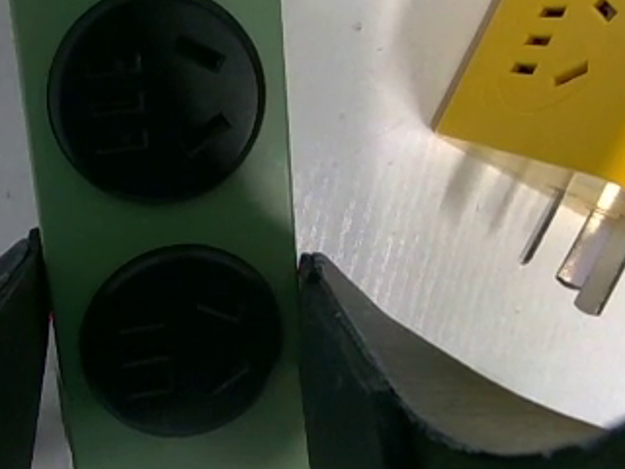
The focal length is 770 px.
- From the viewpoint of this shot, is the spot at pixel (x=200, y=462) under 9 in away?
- Yes.
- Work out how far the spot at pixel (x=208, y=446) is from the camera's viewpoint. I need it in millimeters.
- About 146 mm.
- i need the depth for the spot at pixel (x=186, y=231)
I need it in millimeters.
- About 133 mm.
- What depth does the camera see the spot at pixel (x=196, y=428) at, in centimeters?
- About 14.1 cm.
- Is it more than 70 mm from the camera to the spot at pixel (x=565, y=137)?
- Yes.
